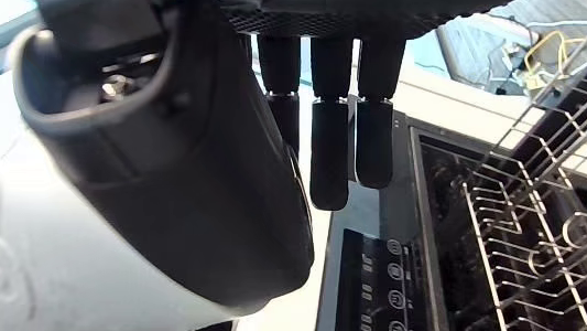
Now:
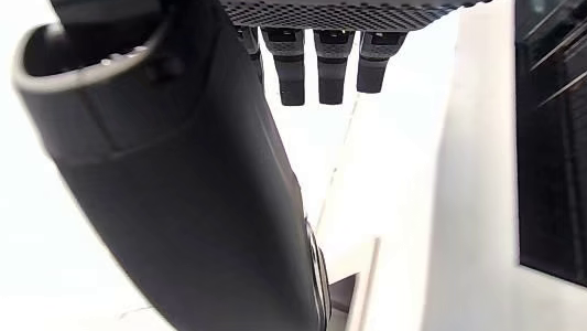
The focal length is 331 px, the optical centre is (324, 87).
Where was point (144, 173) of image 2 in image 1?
on the gripper
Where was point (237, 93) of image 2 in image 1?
on the gripper
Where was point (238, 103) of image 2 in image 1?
on the gripper
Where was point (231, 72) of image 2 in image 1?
on the gripper
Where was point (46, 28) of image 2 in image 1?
on the gripper
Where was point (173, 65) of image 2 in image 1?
on the gripper
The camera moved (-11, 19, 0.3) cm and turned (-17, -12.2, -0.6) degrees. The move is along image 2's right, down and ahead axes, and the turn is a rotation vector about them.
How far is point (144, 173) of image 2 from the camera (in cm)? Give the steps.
Same point in image 1: it moves with the camera, so can't triangulate
Estimated depth ≈ 5.1 cm
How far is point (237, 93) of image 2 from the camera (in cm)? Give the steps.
Same point in image 1: it moves with the camera, so can't triangulate
Estimated depth ≈ 6.0 cm
